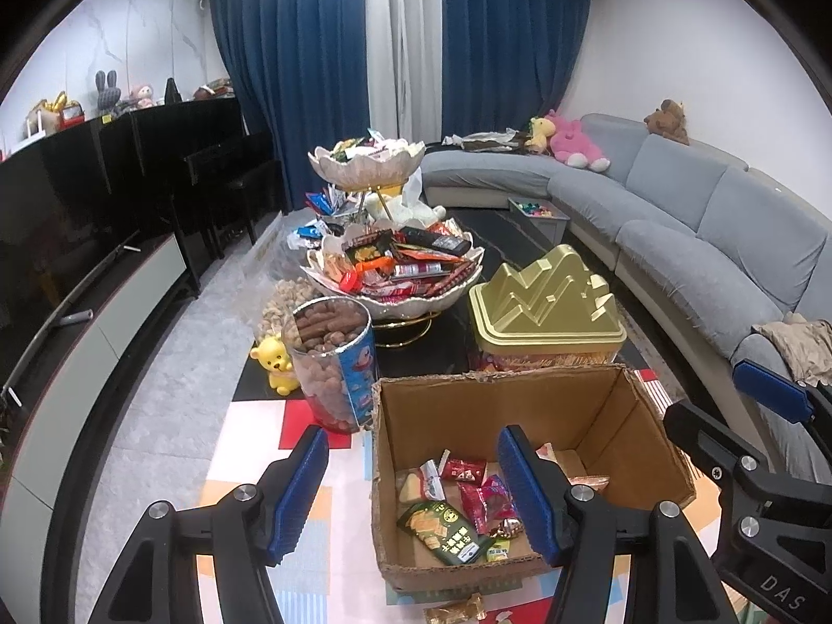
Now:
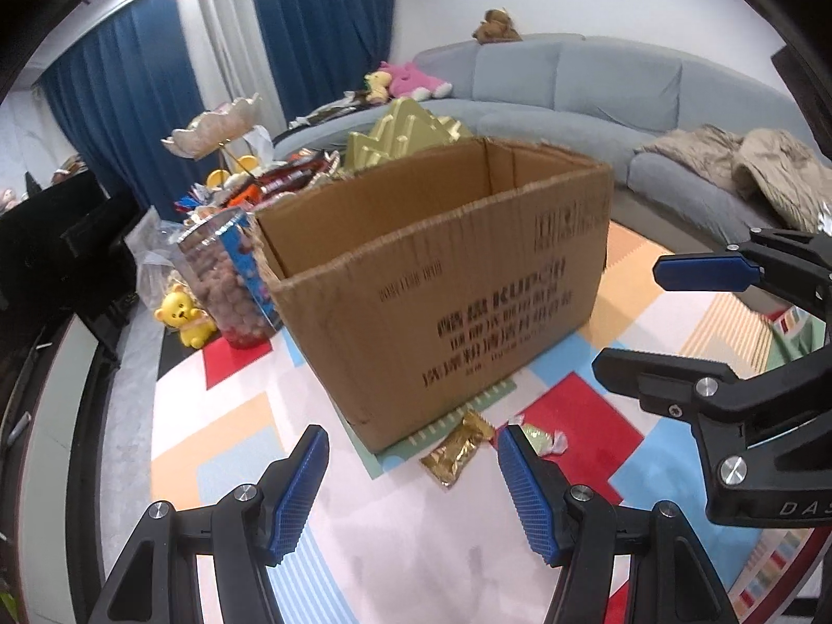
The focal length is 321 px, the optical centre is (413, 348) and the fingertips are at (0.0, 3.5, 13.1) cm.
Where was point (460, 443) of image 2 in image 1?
[457, 613]
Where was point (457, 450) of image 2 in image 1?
[451, 616]
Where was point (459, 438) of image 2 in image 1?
[458, 609]
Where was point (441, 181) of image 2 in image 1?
[564, 398]
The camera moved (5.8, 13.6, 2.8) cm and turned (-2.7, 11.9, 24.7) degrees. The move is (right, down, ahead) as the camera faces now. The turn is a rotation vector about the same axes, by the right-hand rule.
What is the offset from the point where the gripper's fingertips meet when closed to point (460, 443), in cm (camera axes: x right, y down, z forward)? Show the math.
Same point in image 1: (457, 613)
Lens distortion: too large to triangulate
Estimated depth ≈ 21.0 cm
Right of the camera ≈ 3.2 cm
Down from the camera ≈ 6.5 cm
Offset = (right, down, depth) - fingertips = (3.2, 6.5, 21.0) - (0.0, 3.5, 13.1) = (3.2, 3.0, 7.9) cm
Between the fingers? no
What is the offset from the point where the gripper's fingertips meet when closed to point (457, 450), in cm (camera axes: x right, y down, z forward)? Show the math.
Same point in image 1: (451, 616)
Lens distortion: too large to triangulate
Estimated depth ≈ 20.8 cm
Right of the camera ≈ 3.0 cm
Down from the camera ≈ 6.9 cm
Offset = (right, down, depth) - fingertips = (3.0, 6.9, 20.8) - (0.0, 3.5, 13.1) = (3.0, 3.4, 7.7) cm
Between the fingers? no
